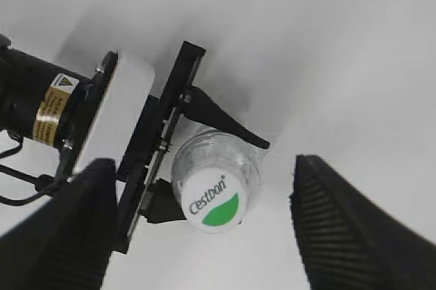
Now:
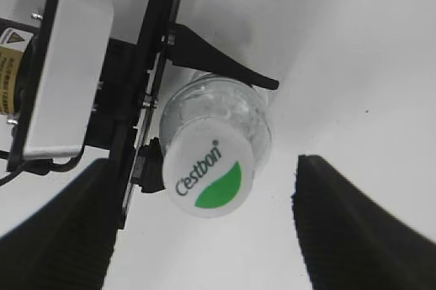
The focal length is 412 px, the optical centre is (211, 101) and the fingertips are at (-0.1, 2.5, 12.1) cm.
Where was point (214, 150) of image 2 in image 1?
[221, 182]
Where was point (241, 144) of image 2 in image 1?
[241, 181]
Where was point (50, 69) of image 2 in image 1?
[102, 114]
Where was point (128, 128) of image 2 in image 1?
[143, 166]
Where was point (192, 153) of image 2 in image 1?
[204, 182]
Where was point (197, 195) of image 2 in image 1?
[205, 214]
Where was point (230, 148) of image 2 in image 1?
[232, 182]
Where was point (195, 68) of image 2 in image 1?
[205, 124]
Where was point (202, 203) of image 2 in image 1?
[207, 221]
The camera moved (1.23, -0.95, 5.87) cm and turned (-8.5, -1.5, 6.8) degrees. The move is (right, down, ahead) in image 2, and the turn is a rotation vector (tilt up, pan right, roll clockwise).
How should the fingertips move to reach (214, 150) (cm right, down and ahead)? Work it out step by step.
Match in image 1: (221, 182)
Lens distortion: small
Corrected for the turn = (221, 182) rotated by (8.5, 1.5, -6.8) degrees = (237, 118)
Shift in y = 118 - 150 = -32 px
Pixels from centre = 118 - 101 = 17 px
Depth = (focal length * move down - pixels from centre * move ahead) / shift = (412 * (-0.95) - 17 * 5.87) / (-32) = (-391.4 - 99.79) / (-32) = -491.19 / (-32) = 15.3 cm
Right of the camera = (x - centre x) * depth / focal length = (214 - 211) * 15.3 / 412 = 0.1 cm
Down from the camera = (y - centre y) * depth / focal length = (150 - 101) * 15.3 / 412 = 1.8 cm
From the fingertips = (right, down, depth) - fingertips = (0.1, 1.8, 15.3) - (-0.1, 2.5, 12.1) = (0.2, -0.7, 3.2) cm
Between the fingers? no
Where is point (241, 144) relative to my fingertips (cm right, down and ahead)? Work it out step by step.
Match in image 1: (241, 181)
Lens distortion: small
Corrected for the turn = (241, 181) rotated by (8.5, 1.5, -6.8) degrees = (257, 114)
Shift in y = 114 - 144 = -30 px
Pixels from centre = 114 - 101 = 13 px
Depth = (focal length * move down - pixels from centre * move ahead) / shift = (412 * (-0.95) - 13 * 5.87) / (-30) = (-391.4 - 76.31) / (-30) = -467.71 / (-30) = 15.6 cm
Right of the camera = (x - centre x) * depth / focal length = (241 - 211) * 15.6 / 412 = 1.1 cm
Down from the camera = (y - centre y) * depth / focal length = (144 - 101) * 15.6 / 412 = 1.6 cm
From the fingertips = (right, down, depth) - fingertips = (1.1, 1.6, 15.6) - (-0.1, 2.5, 12.1) = (1.2, -0.9, 3.5) cm
Between the fingers? no
